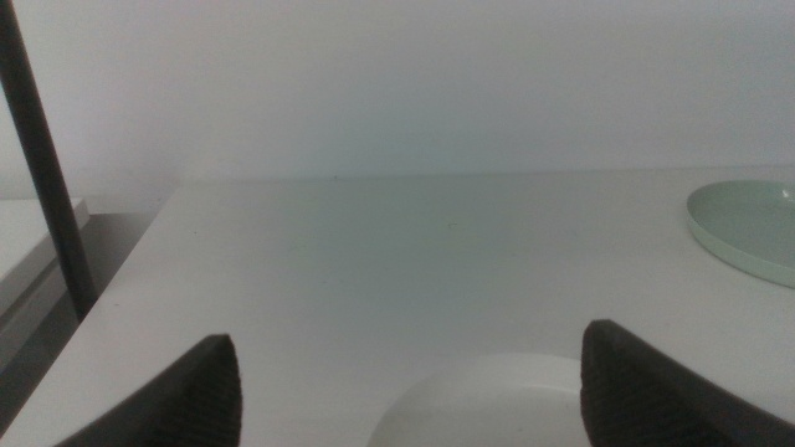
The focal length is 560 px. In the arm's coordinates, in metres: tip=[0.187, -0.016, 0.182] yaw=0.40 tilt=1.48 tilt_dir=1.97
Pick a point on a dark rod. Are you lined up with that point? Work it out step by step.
Dark rod: pixel (26, 107)
Where the gripper would land if it went straight down: below the image
Offset right in the image ≈ -0.264 m
Offset up in the image ≈ 0.303 m
Image right, in the arm's axes = (cos(yaw), sin(yaw)) = (cos(0.40), sin(0.40)) = (0.921, 0.389)
Image up, in the arm's axes = (-sin(yaw), cos(yaw)) = (-0.389, 0.921)
Move = offset right * image right + offset up * image up = -0.264 * (0.921, 0.389) + 0.303 * (-0.389, 0.921) = (-0.361, 0.176) m
Target = tip + move = (0.187, -0.016) + (-0.361, 0.176) = (-0.174, 0.160) m
Distance to move = sqrt((-0.361)^2 + 0.176^2) = 0.402 m
Lined up (within 0.02 m)? 0.402 >= 0.02, so no
